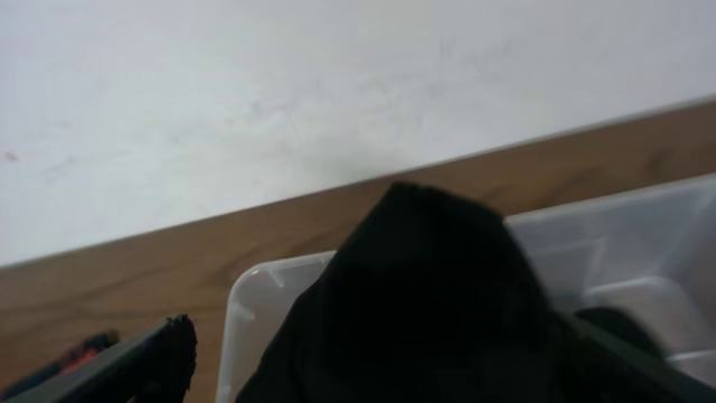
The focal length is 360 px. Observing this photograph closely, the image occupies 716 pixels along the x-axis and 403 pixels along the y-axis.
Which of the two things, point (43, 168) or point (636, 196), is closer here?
point (636, 196)

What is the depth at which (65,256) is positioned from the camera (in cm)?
51.8

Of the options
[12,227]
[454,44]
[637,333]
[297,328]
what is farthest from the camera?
[12,227]

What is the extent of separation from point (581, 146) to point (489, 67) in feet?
0.560

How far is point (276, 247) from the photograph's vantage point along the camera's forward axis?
0.451 m

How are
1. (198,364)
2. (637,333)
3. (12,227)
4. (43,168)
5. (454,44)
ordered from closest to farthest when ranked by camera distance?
(637,333), (454,44), (198,364), (43,168), (12,227)

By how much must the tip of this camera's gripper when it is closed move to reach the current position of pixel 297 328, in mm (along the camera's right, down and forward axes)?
(-41, 50, 147)

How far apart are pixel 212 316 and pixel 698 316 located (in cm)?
47.4

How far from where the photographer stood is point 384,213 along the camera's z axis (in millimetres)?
238

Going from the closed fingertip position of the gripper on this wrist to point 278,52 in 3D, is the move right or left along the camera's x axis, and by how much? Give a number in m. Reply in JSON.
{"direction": "left", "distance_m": 0.076}

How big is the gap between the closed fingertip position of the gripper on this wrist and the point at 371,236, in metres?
0.143

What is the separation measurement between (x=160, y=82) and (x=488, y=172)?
0.377 meters

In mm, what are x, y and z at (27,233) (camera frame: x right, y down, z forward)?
(-452, 42, 488)

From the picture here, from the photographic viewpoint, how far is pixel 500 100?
1.371ft

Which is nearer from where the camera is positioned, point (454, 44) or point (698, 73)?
point (454, 44)

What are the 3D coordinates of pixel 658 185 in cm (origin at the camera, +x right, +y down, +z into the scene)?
(33.0, -1.9, 39.8)

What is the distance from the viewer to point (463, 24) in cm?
34.4

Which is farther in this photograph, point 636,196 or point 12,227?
point 12,227

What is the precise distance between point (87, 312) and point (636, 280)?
614 millimetres

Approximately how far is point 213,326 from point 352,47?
33.2 centimetres

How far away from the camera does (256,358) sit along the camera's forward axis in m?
0.269

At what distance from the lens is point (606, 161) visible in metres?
0.430

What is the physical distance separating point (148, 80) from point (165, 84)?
0.015 meters

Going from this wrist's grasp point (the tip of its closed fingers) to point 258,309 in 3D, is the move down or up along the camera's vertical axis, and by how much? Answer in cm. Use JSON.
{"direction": "down", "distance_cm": 4.9}

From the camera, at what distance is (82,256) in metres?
0.511

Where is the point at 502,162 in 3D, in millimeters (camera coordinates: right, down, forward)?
(181, -50, 460)

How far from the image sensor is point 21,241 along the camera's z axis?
0.499 meters
